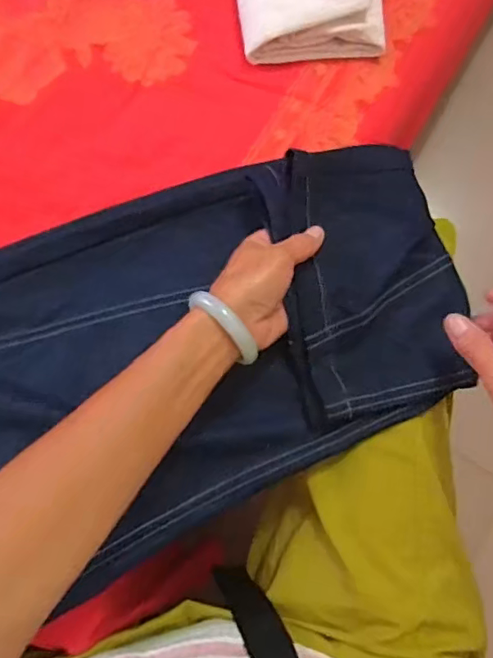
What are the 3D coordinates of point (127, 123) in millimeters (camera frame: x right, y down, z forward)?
(-111, -196, 506)

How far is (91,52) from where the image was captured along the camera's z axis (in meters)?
0.521

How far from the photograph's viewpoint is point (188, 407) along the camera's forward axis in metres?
0.361

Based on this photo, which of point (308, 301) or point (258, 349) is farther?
point (308, 301)

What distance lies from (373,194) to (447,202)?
805 millimetres

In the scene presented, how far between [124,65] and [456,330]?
39.8 cm

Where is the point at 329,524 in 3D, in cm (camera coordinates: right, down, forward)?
(6.8, 15.6, 43.1)

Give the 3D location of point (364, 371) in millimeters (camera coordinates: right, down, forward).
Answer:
(100, 35, 443)

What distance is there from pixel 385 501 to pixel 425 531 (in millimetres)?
38

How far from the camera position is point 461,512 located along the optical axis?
2.780 ft

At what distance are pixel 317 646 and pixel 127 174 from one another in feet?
1.406

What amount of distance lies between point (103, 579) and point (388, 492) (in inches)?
8.76

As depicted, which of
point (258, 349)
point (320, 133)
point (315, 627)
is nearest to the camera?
point (258, 349)

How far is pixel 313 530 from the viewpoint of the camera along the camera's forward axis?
0.454 m

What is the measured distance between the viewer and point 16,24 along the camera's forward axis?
0.539 meters

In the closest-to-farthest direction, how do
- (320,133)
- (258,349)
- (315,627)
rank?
1. (258,349)
2. (315,627)
3. (320,133)

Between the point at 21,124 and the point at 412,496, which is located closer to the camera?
the point at 412,496

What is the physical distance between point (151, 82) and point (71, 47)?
0.291 ft

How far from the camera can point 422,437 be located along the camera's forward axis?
1.400 ft

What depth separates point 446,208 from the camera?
1146 mm

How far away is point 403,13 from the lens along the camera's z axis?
500mm

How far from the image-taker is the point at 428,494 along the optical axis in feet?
1.381
